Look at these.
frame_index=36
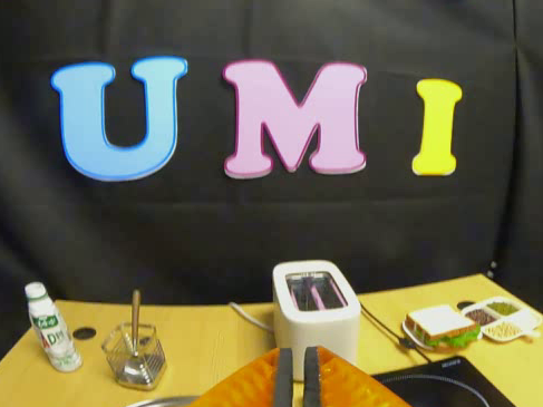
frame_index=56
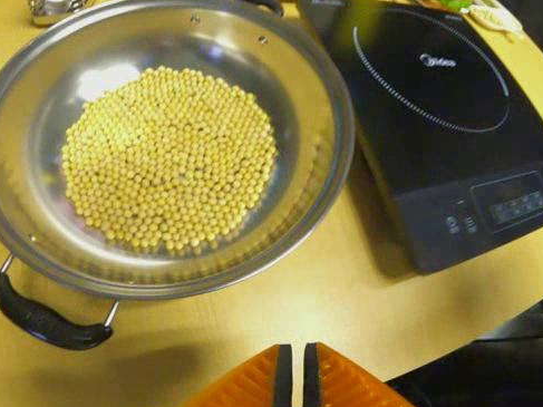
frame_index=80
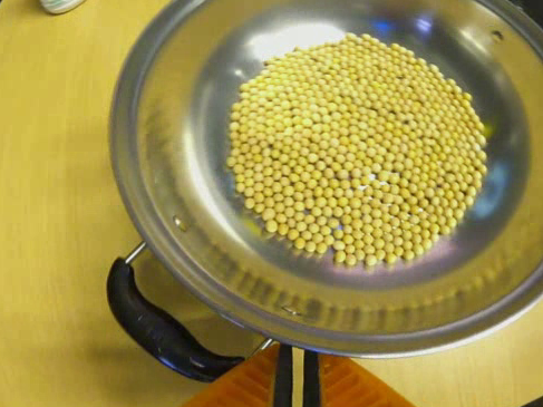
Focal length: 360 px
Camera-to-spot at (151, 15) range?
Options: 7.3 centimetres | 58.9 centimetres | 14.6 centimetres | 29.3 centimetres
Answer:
29.3 centimetres
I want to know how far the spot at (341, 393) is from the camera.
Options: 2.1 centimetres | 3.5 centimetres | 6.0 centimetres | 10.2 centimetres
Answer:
10.2 centimetres
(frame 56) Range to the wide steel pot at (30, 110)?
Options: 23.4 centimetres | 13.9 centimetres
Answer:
23.4 centimetres
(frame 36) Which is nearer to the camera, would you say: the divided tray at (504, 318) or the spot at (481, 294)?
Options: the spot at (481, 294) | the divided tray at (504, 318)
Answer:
the divided tray at (504, 318)
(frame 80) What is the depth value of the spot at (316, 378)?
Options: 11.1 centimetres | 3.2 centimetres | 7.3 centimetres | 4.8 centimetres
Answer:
11.1 centimetres
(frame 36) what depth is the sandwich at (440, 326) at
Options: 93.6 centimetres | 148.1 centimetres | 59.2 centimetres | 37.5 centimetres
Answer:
59.2 centimetres
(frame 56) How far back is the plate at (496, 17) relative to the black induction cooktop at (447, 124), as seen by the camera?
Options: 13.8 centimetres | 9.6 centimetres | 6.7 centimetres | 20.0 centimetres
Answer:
20.0 centimetres
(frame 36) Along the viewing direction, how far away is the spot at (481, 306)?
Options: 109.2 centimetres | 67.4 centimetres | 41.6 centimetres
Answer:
67.4 centimetres
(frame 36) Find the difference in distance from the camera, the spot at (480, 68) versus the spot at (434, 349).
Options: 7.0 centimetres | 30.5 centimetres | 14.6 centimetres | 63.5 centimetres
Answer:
30.5 centimetres
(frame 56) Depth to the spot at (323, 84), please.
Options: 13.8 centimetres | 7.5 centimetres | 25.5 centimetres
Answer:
25.5 centimetres
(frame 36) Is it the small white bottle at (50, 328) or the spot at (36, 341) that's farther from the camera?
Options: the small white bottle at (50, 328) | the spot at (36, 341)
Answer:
the spot at (36, 341)
